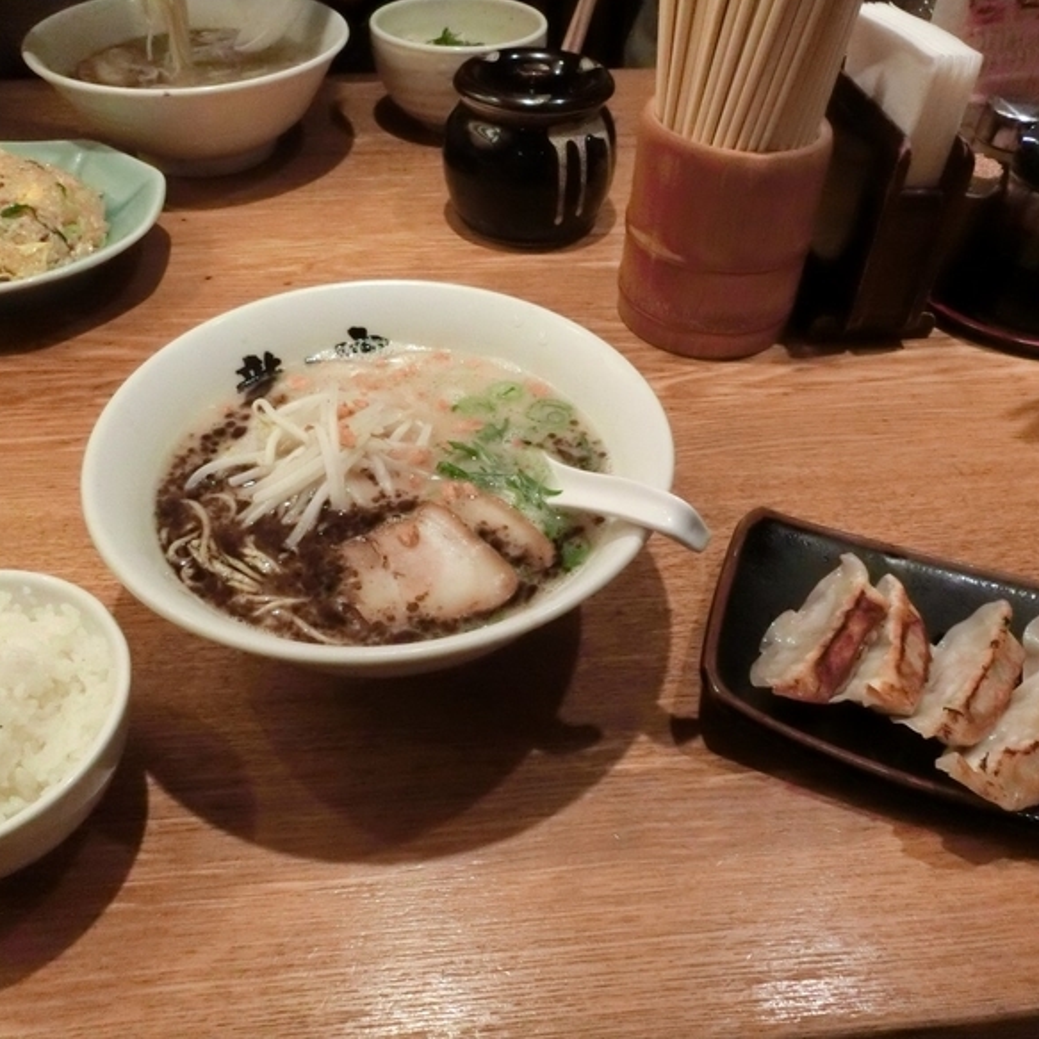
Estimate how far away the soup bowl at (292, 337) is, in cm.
39.9
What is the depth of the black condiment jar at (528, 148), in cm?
62.6
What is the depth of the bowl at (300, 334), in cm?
39.9
